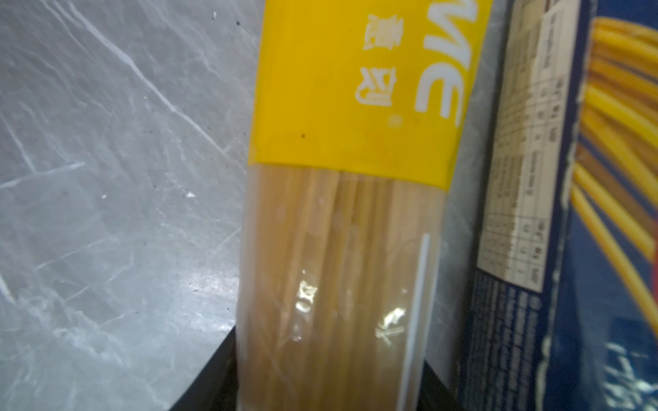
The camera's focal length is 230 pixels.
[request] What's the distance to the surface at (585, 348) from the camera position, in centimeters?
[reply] 6.0 cm.
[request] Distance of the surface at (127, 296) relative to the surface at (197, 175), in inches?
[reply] 2.3 in.
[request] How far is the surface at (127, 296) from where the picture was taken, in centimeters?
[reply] 9.8 cm.
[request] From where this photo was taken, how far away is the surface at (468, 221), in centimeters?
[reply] 9.8 cm.
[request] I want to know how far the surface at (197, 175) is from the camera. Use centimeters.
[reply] 9.7 cm.
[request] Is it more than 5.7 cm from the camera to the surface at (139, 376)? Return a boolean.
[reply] True
